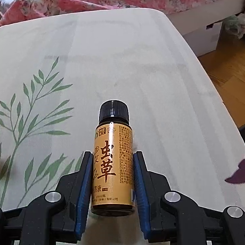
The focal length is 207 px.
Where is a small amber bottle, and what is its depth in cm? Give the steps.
Location: (113, 163)
Edges: (93, 158), (133, 158)
Apparent size = 133 − 93 = 40 px
Actual size ≈ 2.2 cm
Depth = focal length × actual size / apparent size = 207 × 2.2 / 40 = 11.4 cm
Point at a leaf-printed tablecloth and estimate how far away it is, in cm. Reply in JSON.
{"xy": [113, 52], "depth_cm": 23.7}
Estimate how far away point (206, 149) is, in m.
0.14
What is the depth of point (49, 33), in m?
0.29
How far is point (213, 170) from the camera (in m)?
0.13
